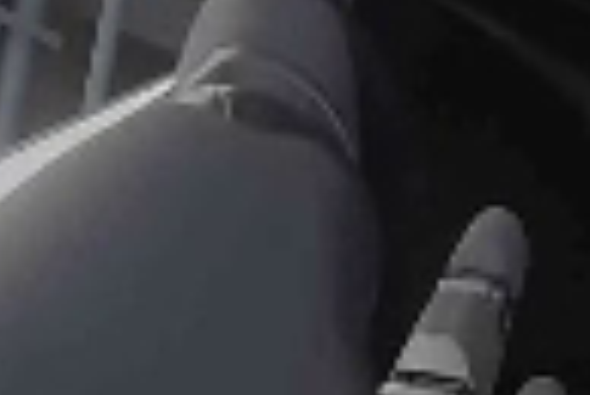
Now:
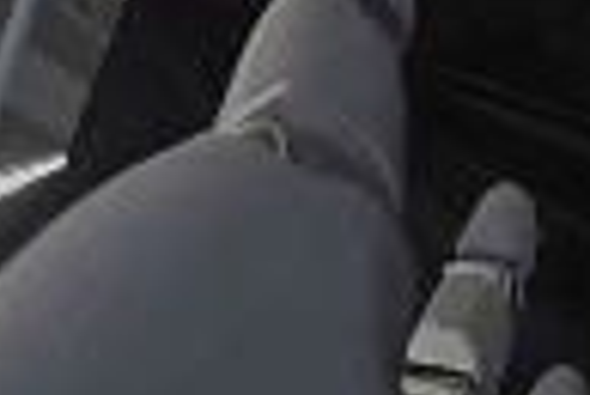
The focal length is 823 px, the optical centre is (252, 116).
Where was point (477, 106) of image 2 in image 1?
out of view
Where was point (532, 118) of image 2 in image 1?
out of view
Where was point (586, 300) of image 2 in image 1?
out of view
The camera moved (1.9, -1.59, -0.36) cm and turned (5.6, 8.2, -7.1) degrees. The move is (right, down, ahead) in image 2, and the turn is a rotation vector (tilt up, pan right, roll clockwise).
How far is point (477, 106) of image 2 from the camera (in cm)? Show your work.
Same point in image 1: out of view, so can't triangulate
Estimated depth: about 125.5 cm
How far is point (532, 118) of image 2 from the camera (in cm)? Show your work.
Same point in image 1: out of view, so can't triangulate
Estimated depth: about 120.8 cm
